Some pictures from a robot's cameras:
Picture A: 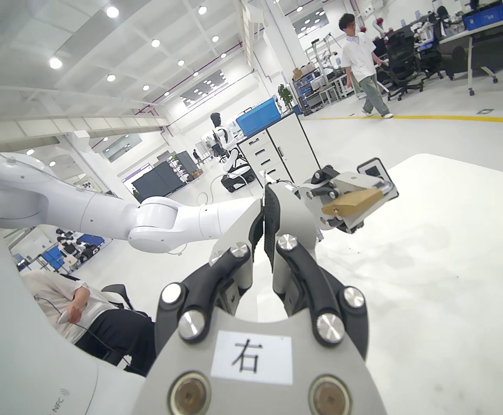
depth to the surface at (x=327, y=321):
6.2 centimetres.
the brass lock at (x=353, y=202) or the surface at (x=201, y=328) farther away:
The brass lock at (x=353, y=202).
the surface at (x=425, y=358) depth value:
19.9 centimetres.
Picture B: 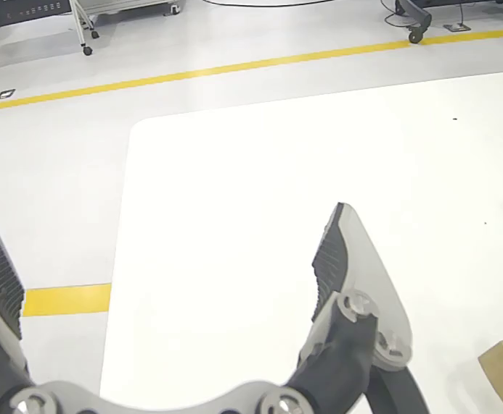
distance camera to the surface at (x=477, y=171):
42.3 centimetres.
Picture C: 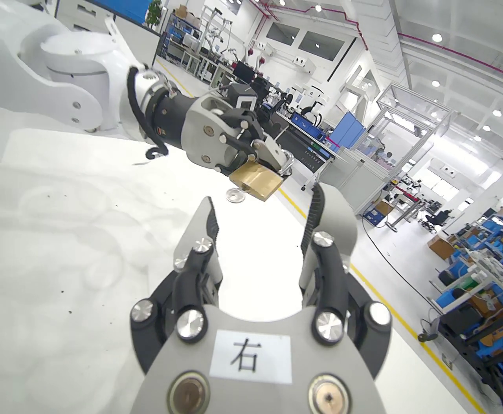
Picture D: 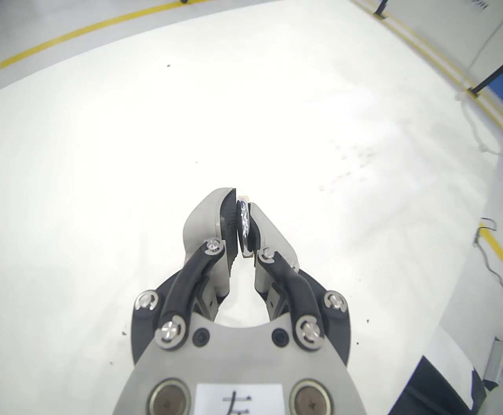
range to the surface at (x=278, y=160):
24.7 centimetres.
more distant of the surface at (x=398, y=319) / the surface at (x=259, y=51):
The surface at (x=259, y=51).
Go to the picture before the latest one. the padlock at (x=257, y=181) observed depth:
19.5 centimetres.
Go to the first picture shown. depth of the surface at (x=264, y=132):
202.6 centimetres.
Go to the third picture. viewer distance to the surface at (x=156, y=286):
24.6 centimetres.
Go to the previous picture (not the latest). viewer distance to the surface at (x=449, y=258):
453.6 centimetres.
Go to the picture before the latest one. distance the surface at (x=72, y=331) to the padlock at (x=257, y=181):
25.1 centimetres.
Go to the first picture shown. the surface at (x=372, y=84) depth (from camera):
293.0 centimetres.
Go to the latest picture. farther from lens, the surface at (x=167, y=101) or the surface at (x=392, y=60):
The surface at (x=392, y=60).
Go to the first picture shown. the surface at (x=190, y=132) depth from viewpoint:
692.7 centimetres.
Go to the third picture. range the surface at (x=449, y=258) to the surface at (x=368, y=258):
431.9 centimetres.
